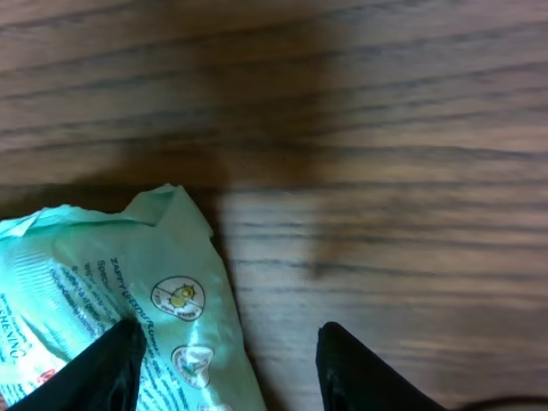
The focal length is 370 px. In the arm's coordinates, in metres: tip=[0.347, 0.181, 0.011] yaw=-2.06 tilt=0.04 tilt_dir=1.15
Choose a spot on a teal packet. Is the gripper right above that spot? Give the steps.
Teal packet: at (69, 268)
Spot straight below the gripper: (232, 321)
Gap right in the image: about -0.039 m
Gap up in the image: about 0.020 m
Image right, in the arm's axes = (cos(yaw), sin(yaw)) = (cos(-2.06), sin(-2.06)) = (-0.470, -0.883)
Image up, in the arm's axes = (-sin(yaw), cos(yaw)) = (0.883, -0.470)
Move = gap right * image right + gap up * image up = -0.039 * (-0.470, -0.883) + 0.020 * (0.883, -0.470) = (0.036, 0.025) m
New position = tip + move = (0.347, 0.181) + (0.036, 0.025) = (0.383, 0.206) m
Length of the move = sqrt(0.036^2 + 0.025^2) = 0.044 m
Lined up (within 0.02 m)? 0.044 >= 0.02, so no
